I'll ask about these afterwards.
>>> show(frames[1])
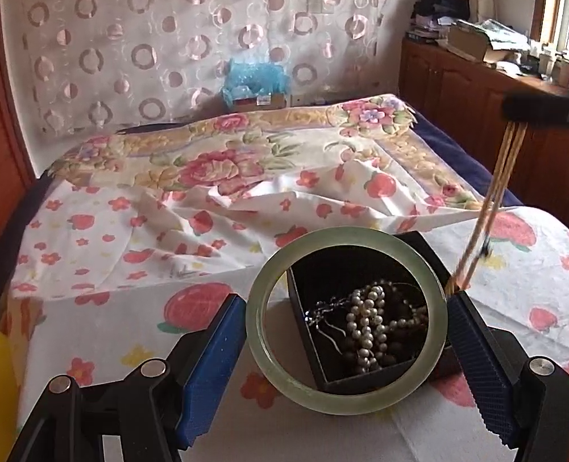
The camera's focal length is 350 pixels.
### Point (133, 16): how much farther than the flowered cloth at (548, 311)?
Roughly 1223 mm

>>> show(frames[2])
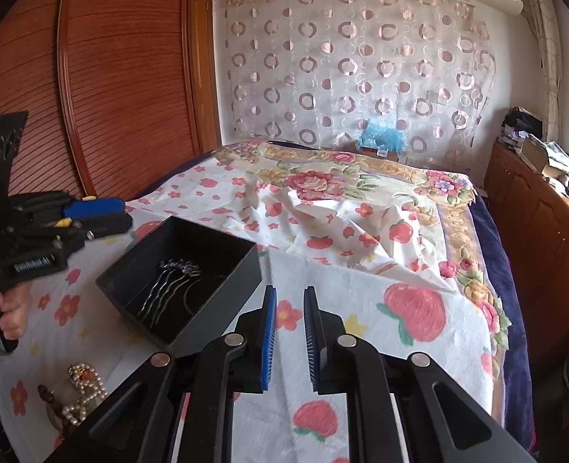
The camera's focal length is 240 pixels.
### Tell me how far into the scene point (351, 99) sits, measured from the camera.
Roughly 1645 mm

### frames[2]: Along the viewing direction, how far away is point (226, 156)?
Roughly 1215 mm

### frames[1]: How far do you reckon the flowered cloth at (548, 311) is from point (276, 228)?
Roughly 630 mm

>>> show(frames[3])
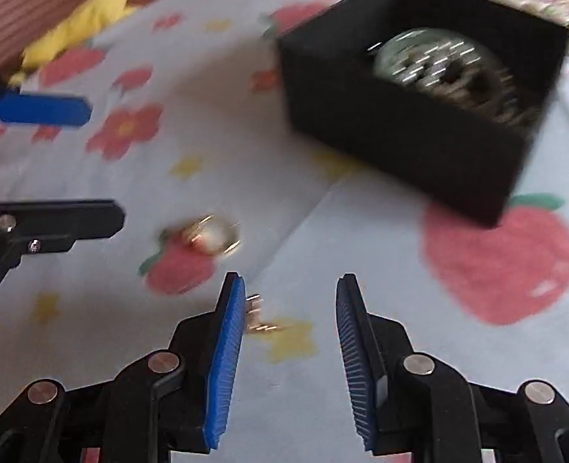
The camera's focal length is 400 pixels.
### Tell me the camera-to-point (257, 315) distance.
Roughly 158 mm

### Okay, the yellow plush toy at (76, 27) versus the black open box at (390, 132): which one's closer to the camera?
The black open box

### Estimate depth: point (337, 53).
Roughly 216 mm

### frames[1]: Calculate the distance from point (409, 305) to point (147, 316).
Roughly 247 mm

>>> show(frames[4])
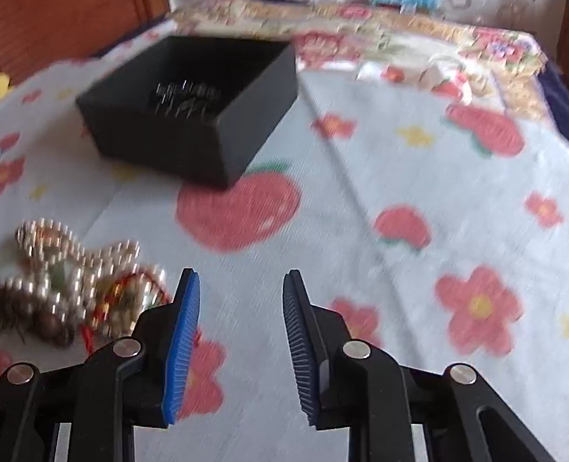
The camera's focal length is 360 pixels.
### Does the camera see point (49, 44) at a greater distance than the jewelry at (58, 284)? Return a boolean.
True

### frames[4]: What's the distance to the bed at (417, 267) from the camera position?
Roughly 188 mm

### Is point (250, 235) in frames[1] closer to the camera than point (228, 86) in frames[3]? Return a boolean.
False

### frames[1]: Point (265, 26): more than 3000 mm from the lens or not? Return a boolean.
False

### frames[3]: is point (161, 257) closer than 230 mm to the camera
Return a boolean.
True

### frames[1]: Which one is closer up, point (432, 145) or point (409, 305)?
Point (409, 305)

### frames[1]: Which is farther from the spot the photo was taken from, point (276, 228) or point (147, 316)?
Point (276, 228)

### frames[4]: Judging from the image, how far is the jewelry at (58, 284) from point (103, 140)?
Roughly 129 mm

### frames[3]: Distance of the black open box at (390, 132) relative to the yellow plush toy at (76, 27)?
Roughly 573 mm

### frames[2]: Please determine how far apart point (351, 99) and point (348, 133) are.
Roughly 291 mm

